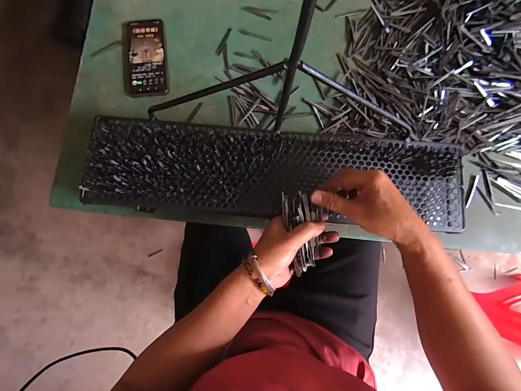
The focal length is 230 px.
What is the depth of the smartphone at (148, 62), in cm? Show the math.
Edge pixels: (142, 20), (147, 96)
True size across the view ≈ 15.3 cm
Size in the image = √((147 − 142)² + (96 − 20)²) = 76 px
Distance from the camera = focal length × true size / size in the image = 230 × 15.3 / 76 = 46.3 cm
